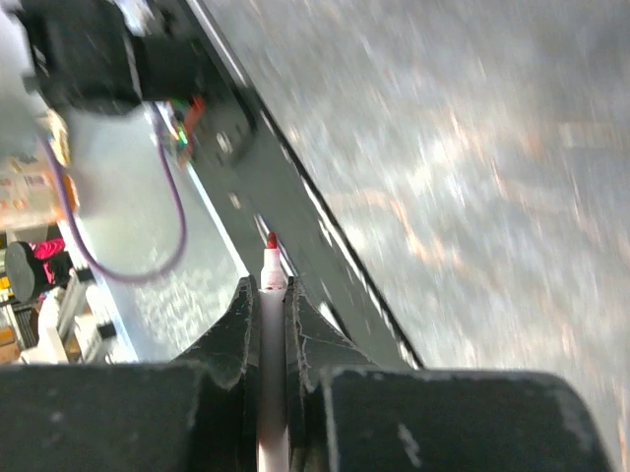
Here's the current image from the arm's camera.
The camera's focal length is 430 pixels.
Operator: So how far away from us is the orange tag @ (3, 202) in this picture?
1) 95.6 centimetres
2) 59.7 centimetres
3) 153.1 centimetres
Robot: 2) 59.7 centimetres
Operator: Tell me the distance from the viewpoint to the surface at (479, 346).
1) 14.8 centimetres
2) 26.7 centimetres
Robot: 2) 26.7 centimetres
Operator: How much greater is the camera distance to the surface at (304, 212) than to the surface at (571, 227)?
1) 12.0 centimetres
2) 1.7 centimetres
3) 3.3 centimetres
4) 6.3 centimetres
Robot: 1) 12.0 centimetres
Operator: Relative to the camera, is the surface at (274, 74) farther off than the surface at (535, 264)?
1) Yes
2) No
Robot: 1) Yes
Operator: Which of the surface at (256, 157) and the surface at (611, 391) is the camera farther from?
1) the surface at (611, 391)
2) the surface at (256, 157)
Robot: 2) the surface at (256, 157)
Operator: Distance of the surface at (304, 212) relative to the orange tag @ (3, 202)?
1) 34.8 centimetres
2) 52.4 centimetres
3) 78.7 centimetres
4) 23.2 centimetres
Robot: 2) 52.4 centimetres
